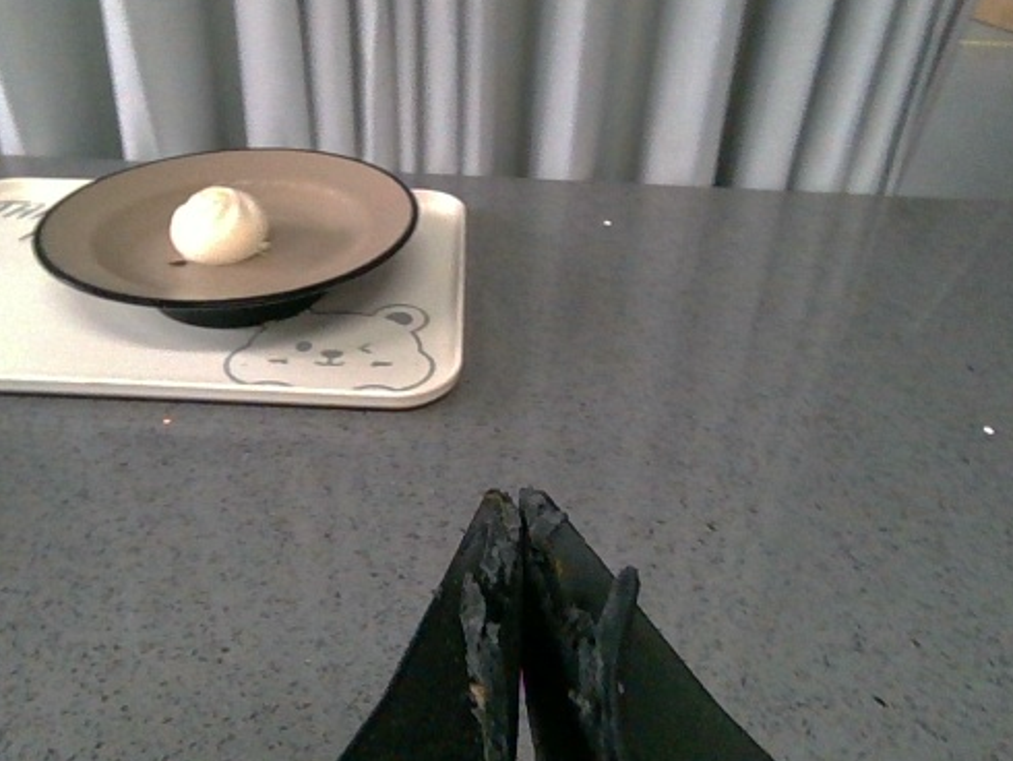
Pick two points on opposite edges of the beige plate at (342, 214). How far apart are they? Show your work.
Real size ≈ 21.9 cm
Opposite edges: (35, 241), (417, 217)
Size in the image = √((417 − 35)² + (241 − 217)²) = 383 px
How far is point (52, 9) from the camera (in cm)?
67.3
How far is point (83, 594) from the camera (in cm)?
31.2
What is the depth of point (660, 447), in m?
0.40
